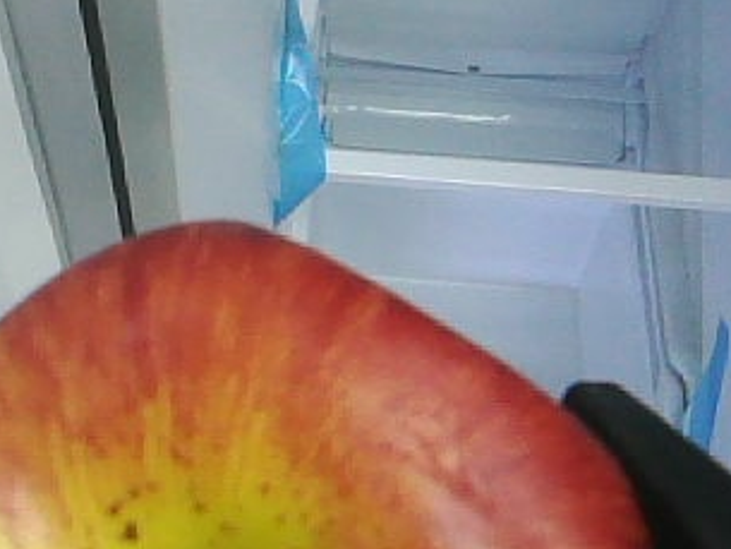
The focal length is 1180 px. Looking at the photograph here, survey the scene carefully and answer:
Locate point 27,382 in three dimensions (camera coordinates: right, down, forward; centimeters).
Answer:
(-2.6, 0.8, 9.0)

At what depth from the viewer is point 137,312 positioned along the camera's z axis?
0.093 metres

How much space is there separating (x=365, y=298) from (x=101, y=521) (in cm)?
2.7

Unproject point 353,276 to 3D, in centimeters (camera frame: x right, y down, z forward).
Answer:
(-0.1, 0.0, 9.9)

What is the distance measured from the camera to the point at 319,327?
9.3 cm

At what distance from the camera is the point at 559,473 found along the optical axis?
0.300 feet

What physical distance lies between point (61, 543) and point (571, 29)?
35.77 inches

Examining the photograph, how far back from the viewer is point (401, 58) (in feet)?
3.231

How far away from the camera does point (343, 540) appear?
0.280ft

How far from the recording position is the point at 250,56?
485mm

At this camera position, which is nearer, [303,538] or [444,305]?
[303,538]

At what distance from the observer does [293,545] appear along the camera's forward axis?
0.280 ft

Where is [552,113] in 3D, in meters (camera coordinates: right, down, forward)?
(0.151, -0.131, 0.976)

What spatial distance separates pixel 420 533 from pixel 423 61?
0.922m

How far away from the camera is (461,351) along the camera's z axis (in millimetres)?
95

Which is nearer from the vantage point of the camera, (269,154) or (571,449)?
(571,449)

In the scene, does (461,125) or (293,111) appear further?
(461,125)

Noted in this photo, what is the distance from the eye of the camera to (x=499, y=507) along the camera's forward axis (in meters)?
0.088

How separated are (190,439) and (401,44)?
91.2cm

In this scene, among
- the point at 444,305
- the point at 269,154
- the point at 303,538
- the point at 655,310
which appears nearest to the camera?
the point at 303,538

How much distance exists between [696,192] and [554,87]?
1.246ft

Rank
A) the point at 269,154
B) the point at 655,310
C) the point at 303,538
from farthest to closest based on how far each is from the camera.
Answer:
1. the point at 655,310
2. the point at 269,154
3. the point at 303,538

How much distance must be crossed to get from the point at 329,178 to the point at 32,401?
1.708 ft
